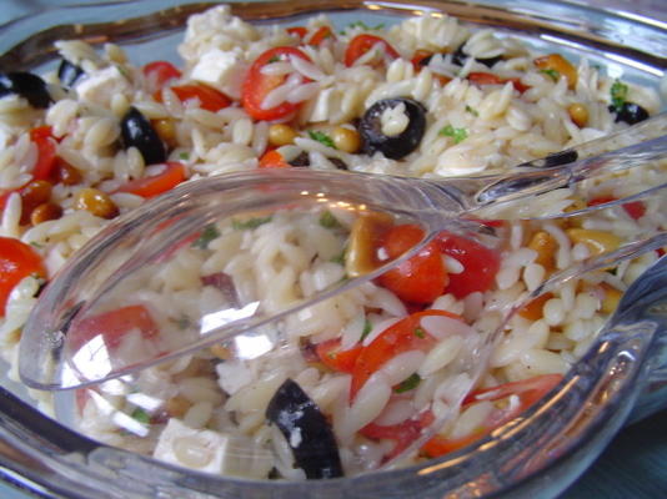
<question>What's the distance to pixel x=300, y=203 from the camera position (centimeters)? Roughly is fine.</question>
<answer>Around 19cm.</answer>
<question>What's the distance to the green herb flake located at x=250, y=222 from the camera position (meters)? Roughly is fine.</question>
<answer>That's 0.19m.</answer>
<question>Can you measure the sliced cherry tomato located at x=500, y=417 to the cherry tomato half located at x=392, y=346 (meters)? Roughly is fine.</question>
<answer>roughly 0.02m</answer>
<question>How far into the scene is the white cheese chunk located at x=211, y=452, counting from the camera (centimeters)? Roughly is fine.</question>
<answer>Roughly 17cm.</answer>
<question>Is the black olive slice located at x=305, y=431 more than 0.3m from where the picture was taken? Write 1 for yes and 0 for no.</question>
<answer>0</answer>
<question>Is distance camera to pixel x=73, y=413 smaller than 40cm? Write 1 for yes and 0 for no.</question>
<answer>1</answer>
